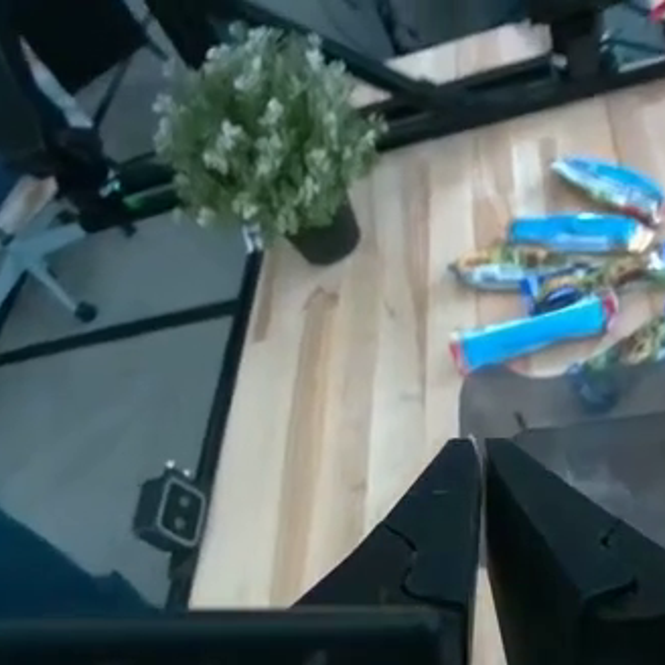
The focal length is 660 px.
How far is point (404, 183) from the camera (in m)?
0.699
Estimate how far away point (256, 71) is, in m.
0.496
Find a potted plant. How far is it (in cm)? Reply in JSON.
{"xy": [270, 122], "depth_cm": 49.9}
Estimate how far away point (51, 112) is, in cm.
72.7
